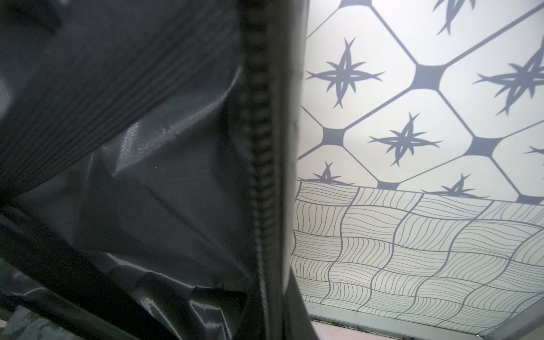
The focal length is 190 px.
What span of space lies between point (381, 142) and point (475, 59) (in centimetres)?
8.6

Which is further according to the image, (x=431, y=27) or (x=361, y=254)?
(x=361, y=254)

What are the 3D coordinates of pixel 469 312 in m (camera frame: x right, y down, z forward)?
(0.322, 0.216, 0.304)

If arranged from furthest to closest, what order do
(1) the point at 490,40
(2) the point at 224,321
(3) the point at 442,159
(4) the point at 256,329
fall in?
(2) the point at 224,321 > (3) the point at 442,159 > (1) the point at 490,40 > (4) the point at 256,329

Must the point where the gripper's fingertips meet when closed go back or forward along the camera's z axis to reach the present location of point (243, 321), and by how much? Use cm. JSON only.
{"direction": "back", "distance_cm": 3.2}

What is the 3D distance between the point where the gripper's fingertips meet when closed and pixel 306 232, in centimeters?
19.6

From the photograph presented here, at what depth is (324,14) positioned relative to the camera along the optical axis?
0.507 feet

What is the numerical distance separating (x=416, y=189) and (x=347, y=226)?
90 millimetres

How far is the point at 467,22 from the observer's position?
0.465 ft

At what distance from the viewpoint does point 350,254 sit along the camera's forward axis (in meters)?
0.284

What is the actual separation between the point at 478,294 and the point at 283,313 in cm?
39.0

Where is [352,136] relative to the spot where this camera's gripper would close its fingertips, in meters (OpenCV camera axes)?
(0.086, -0.081, 0.102)

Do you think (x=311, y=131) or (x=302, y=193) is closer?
(x=311, y=131)

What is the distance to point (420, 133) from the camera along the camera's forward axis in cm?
18.4

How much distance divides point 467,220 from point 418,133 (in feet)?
0.426

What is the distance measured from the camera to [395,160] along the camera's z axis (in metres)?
0.202

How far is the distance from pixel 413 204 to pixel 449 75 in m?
0.132

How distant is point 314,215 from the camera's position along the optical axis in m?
0.261

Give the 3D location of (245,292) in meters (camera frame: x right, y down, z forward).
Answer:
(-0.032, 0.155, 0.254)

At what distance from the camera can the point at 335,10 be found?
0.153 m

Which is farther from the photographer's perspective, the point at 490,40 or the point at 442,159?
the point at 442,159

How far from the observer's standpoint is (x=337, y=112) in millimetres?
189

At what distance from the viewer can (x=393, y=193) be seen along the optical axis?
0.728 feet

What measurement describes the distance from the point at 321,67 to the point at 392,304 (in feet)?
1.249

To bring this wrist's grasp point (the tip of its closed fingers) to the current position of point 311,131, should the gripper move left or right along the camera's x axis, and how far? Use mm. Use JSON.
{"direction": "right", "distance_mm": 45}

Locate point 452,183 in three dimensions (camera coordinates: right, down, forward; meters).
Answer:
(0.195, 0.015, 0.203)

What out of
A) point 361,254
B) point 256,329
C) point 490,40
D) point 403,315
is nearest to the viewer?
point 256,329
